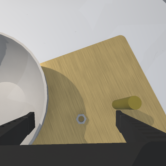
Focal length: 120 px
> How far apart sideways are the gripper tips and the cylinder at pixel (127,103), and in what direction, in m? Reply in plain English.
The horizontal offset in the image from the tool tip to the cylinder at pixel (127,103) is 0.066 meters right.
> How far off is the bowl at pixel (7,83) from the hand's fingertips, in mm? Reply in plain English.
From the fingertips, the distance to the bowl at pixel (7,83) comes to 153 millimeters.
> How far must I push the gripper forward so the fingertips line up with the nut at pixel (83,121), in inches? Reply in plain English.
The gripper's remaining advance to be level with the nut at pixel (83,121) is 2.3 inches.
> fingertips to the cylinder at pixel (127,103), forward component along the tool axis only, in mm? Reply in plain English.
In the pointing direction, the distance still to close between the jaws and the cylinder at pixel (127,103) is 5 millimeters.
